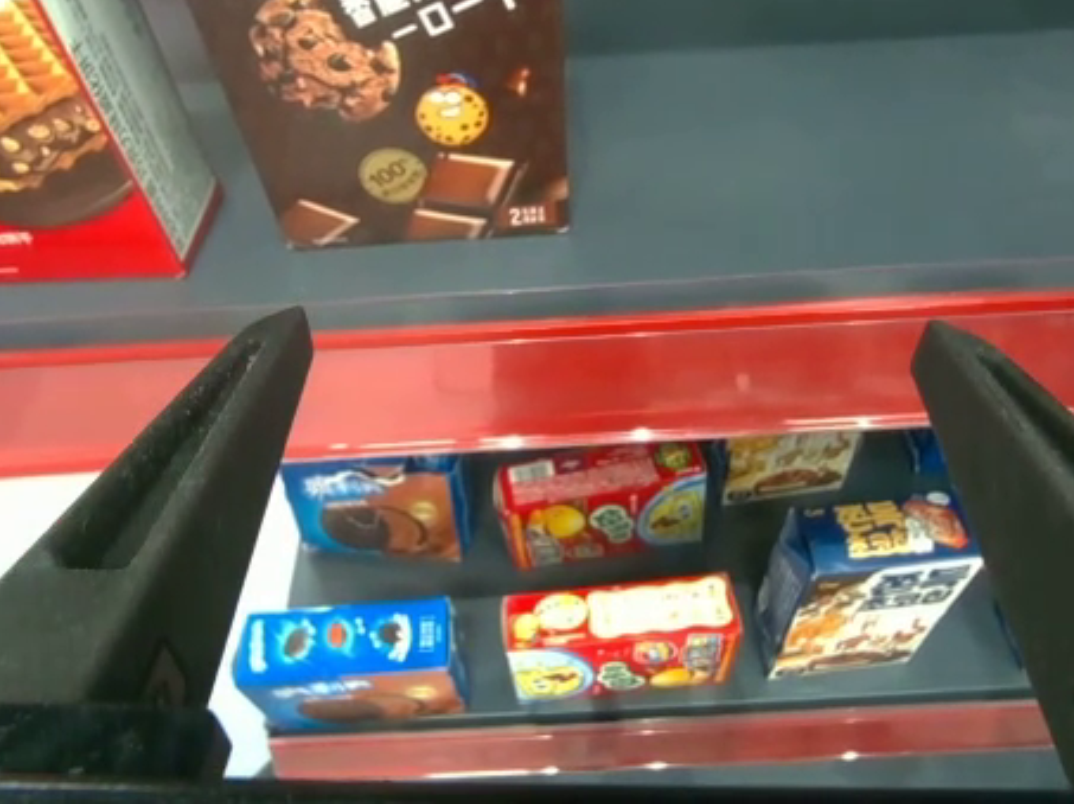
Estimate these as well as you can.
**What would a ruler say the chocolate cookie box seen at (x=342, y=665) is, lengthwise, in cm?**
~13.1 centimeters.

